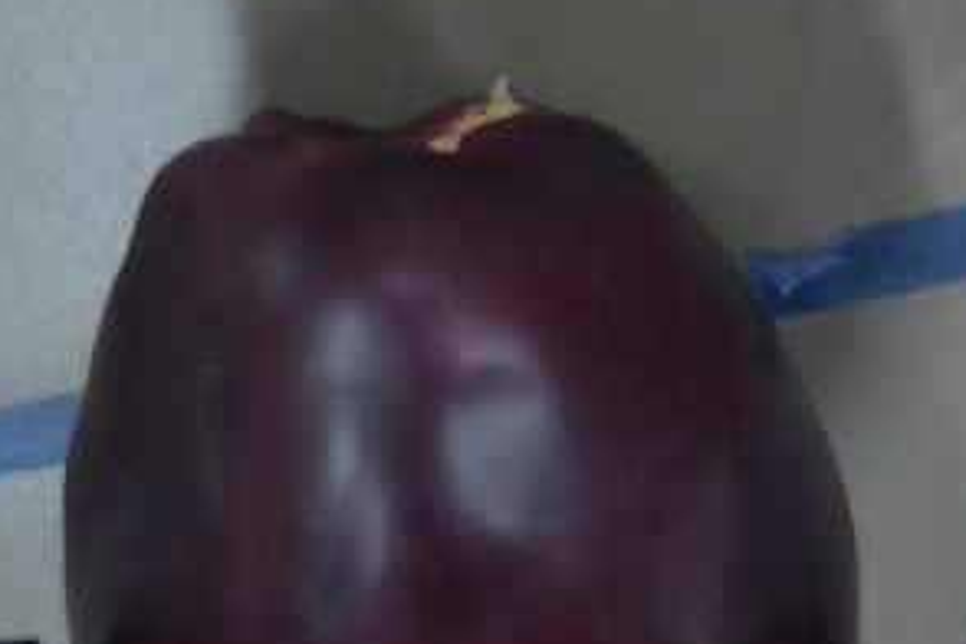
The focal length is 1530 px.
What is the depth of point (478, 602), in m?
0.125
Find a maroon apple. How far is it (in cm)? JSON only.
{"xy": [464, 550], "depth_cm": 12.5}
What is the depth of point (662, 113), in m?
0.177
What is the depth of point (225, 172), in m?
0.146
